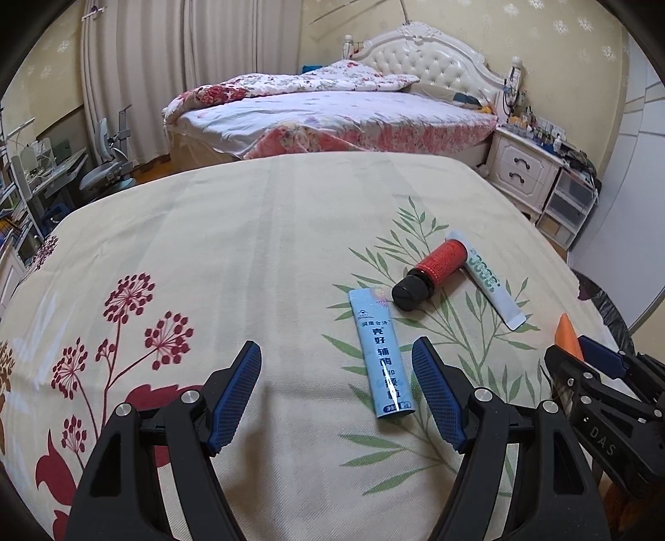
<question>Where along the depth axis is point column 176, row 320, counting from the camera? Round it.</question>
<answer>Approx. 15 centimetres</answer>
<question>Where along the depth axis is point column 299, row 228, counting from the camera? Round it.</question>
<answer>Approx. 22 centimetres</answer>
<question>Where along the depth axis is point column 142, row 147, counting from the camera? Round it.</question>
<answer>Approx. 176 centimetres</answer>
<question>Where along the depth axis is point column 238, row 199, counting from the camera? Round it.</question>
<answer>Approx. 25 centimetres</answer>
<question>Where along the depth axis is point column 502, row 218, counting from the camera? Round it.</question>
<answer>Approx. 25 centimetres</answer>
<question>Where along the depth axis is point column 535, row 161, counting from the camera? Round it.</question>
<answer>Approx. 117 centimetres</answer>
